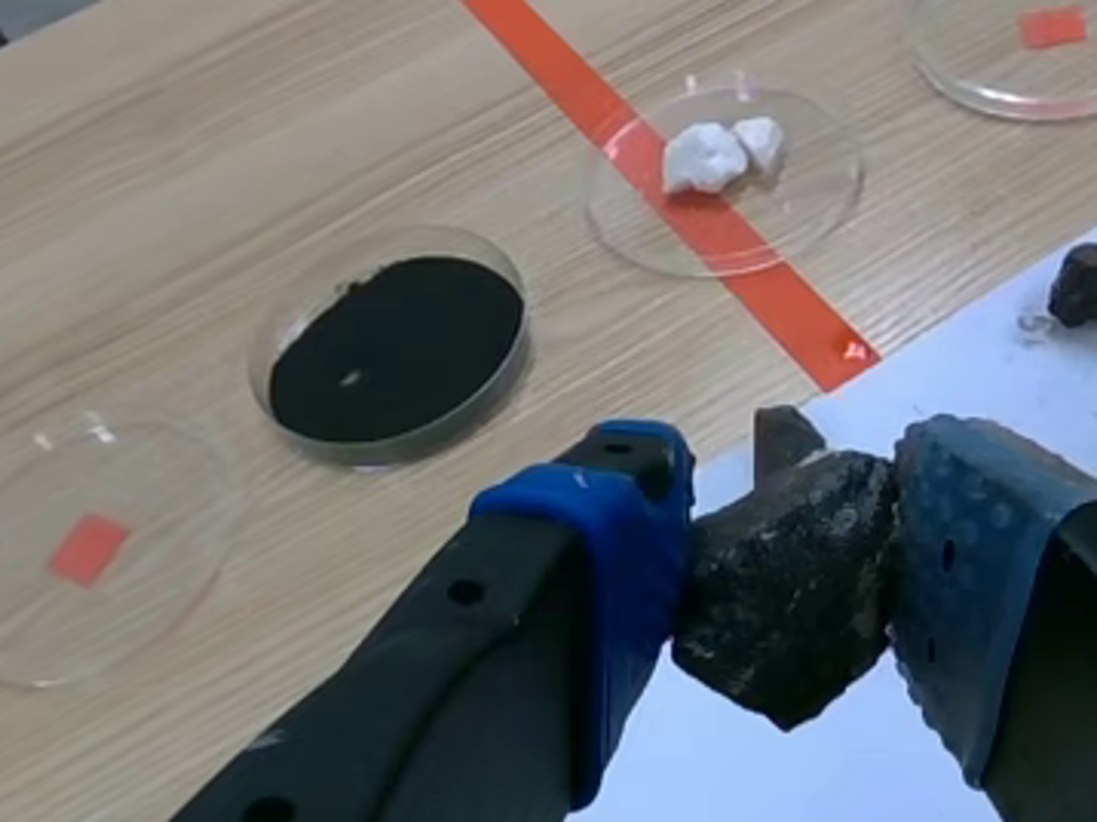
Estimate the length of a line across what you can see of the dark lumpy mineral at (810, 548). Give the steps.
True size ≈ 3.3 cm
Edge pixels: (726, 697), (864, 455)
Apparent size = √((864 - 726)² + (697 - 455)²) = 279 px
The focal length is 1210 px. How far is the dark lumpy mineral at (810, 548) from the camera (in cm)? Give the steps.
Depth = focal length × true size / apparent size = 1210 × 3.3 / 279 = 14.3 cm
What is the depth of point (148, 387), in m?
0.397
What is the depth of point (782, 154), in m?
0.405
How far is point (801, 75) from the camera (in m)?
0.428
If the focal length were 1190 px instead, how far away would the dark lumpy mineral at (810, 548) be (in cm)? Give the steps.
Depth = focal length × true size / apparent size = 1190 × 3.3 / 279 = 14.1 cm
